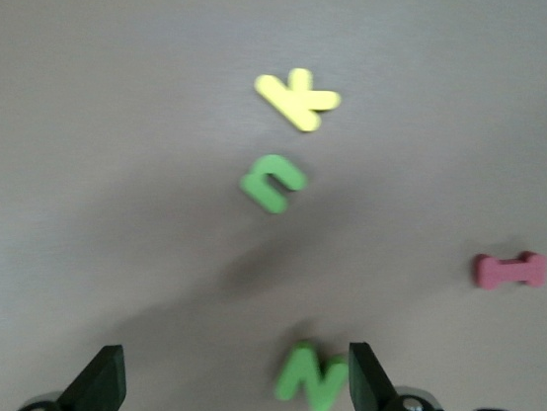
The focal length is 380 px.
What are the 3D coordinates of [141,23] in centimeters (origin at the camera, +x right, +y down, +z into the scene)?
(-6.1, -8.4, 17.5)

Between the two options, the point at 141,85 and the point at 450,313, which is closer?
the point at 141,85

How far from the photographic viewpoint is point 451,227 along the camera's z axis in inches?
7.62

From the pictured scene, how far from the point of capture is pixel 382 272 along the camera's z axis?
0.641 ft

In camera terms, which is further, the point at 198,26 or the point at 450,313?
the point at 450,313

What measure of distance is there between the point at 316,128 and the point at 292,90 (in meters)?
0.02

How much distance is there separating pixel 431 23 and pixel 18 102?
0.20 m

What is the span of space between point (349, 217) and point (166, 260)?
0.09m

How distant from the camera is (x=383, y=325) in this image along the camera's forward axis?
0.654ft

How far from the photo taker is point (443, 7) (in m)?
0.18

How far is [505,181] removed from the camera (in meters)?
0.19

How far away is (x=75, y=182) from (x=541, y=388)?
267 millimetres

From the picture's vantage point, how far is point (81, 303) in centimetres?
19.1

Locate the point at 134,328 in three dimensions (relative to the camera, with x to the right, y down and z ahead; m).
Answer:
(-0.072, 0.064, 0.194)

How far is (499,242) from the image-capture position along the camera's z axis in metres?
0.20

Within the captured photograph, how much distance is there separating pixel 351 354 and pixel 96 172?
0.14 m

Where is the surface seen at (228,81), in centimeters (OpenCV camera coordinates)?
(-2.1, -5.8, 18.0)

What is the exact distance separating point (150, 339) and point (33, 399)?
0.238 feet

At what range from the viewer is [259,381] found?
7.92 inches

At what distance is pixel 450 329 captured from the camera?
0.20 m

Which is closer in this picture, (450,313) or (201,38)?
(201,38)
